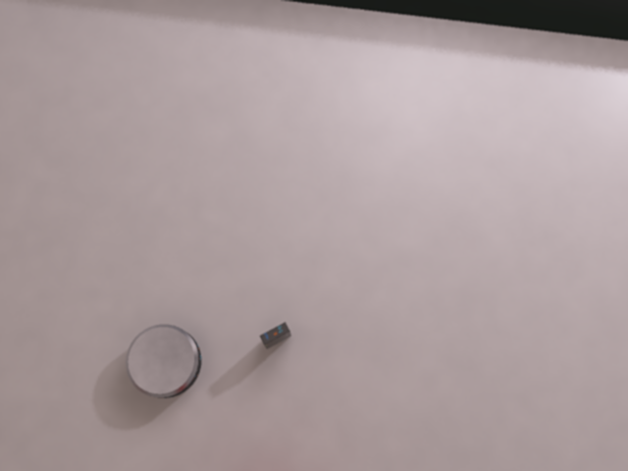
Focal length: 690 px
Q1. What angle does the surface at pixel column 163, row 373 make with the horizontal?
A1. 0°

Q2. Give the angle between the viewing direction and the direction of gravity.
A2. 15°

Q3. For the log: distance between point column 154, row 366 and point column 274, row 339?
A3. 144 millimeters

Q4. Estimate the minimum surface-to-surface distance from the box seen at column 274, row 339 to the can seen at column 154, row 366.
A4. 75 millimeters

